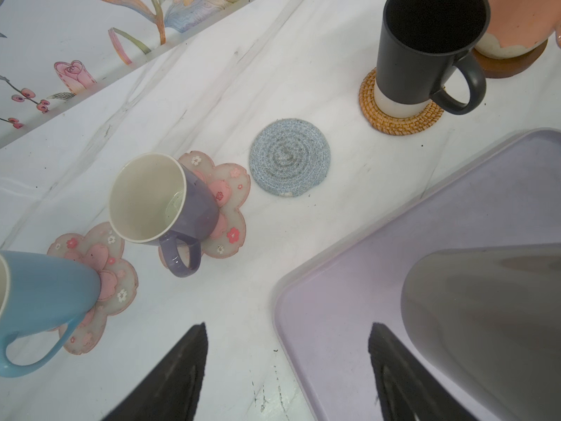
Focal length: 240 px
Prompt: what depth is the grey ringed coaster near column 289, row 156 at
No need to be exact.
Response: Approximately 12 in

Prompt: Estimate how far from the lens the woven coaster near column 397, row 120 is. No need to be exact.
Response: Approximately 12 in

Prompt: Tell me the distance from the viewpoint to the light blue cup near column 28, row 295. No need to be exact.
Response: Approximately 9 in

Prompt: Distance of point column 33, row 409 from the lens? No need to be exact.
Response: Approximately 12 in

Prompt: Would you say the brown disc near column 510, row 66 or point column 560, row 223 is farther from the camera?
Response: The brown disc near column 510, row 66

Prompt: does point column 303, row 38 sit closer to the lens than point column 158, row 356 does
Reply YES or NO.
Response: NO

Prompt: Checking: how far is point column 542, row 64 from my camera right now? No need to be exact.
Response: Approximately 11 in

